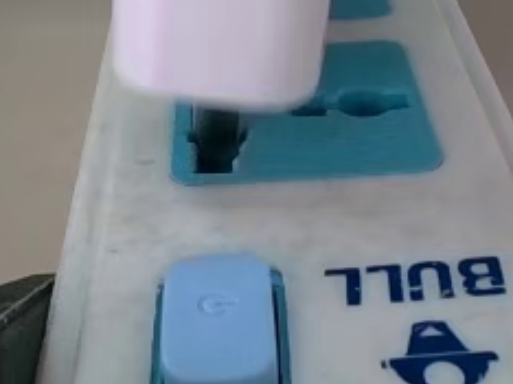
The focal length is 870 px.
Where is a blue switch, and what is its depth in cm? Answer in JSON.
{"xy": [220, 334], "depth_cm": 7.7}
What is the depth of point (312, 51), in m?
0.09
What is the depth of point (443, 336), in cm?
7.8
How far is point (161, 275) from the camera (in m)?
0.09
